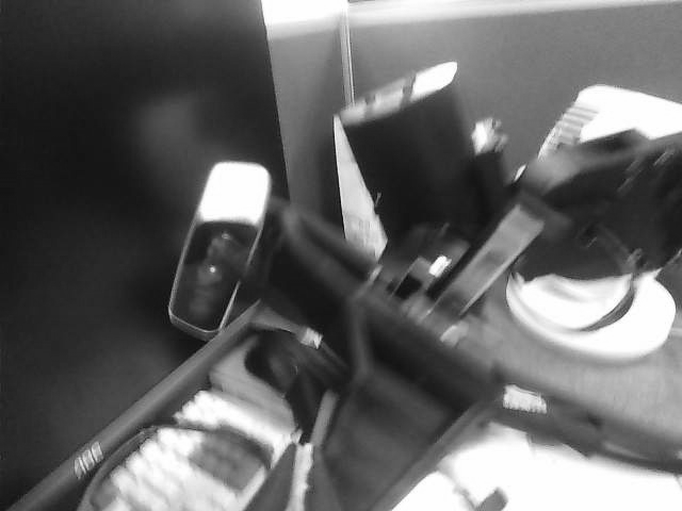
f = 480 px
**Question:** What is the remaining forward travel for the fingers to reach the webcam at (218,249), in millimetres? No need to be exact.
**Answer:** Approx. 95 millimetres.

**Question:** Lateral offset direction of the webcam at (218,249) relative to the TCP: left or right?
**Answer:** For the webcam at (218,249), it's left.

